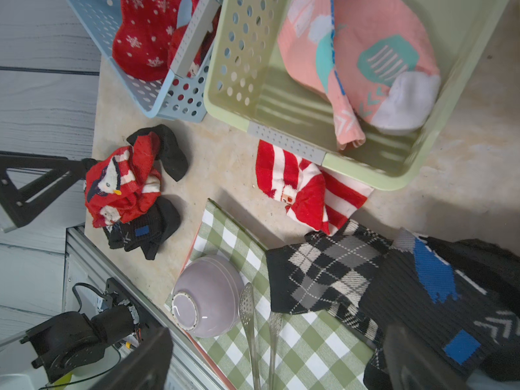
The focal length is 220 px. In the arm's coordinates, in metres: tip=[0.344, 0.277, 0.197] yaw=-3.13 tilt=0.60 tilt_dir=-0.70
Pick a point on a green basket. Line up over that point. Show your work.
Green basket: pixel (253, 96)
Where the gripper would land: (347, 248)
Error right in the picture ≈ -0.117 m
Error up in the picture ≈ 0.161 m
Picture right, in the arm's axes = (cos(yaw), sin(yaw)) = (cos(-3.13), sin(-3.13)) = (-1.000, -0.012)
Picture up, in the arm's axes = (-sin(yaw), cos(yaw)) = (0.012, -1.000)
Move = error right * picture right + error up * picture up = -0.117 * (-1.000, -0.012) + 0.161 * (0.012, -1.000) = (0.119, -0.160) m
Target = tip + move = (0.344, 0.277) + (0.119, -0.160) = (0.463, 0.117) m
Distance to move = sqrt(0.119^2 + (-0.160)^2) = 0.199 m
Already lined up (within 0.02 m)? 0.199 >= 0.02, so no
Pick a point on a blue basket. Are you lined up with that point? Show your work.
Blue basket: pixel (170, 98)
Where the gripper would land: (347, 248)
Error right in the picture ≈ -0.197 m
Error up in the picture ≈ 0.155 m
Picture right, in the arm's axes = (cos(yaw), sin(yaw)) = (cos(-3.13), sin(-3.13)) = (-1.000, -0.012)
Picture up, in the arm's axes = (-sin(yaw), cos(yaw)) = (0.012, -1.000)
Move = error right * picture right + error up * picture up = -0.197 * (-1.000, -0.012) + 0.155 * (0.012, -1.000) = (0.199, -0.153) m
Target = tip + move = (0.344, 0.277) + (0.199, -0.153) = (0.543, 0.124) m
Distance to move = sqrt(0.199^2 + (-0.153)^2) = 0.251 m
Lined up (within 0.02 m)? 0.251 >= 0.02, so no
